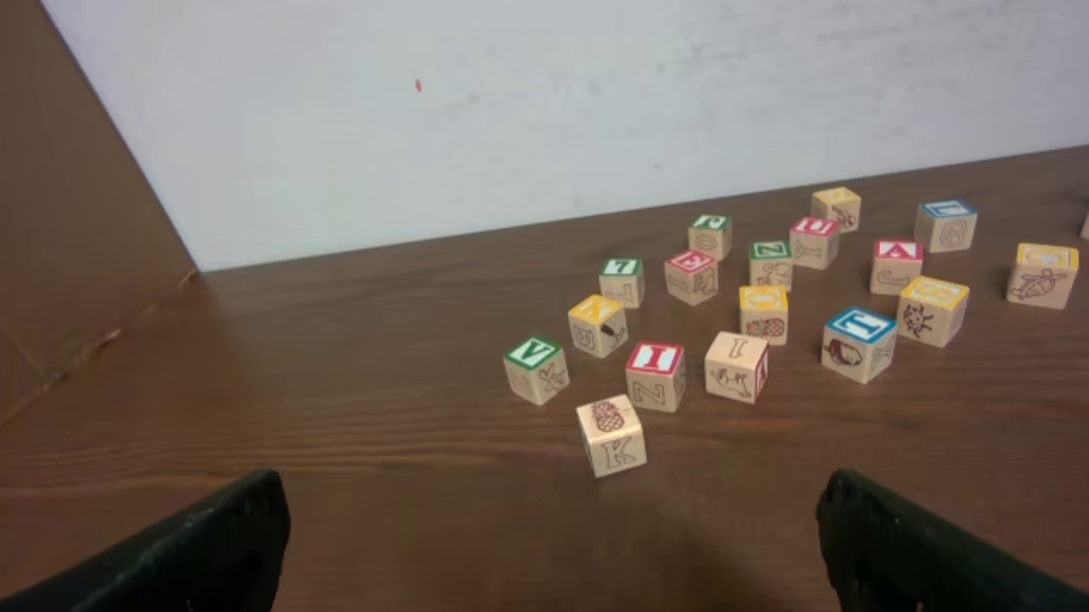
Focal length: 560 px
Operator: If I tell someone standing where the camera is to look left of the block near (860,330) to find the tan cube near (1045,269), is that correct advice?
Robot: no
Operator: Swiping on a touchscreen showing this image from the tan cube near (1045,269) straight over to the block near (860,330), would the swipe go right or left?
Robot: left
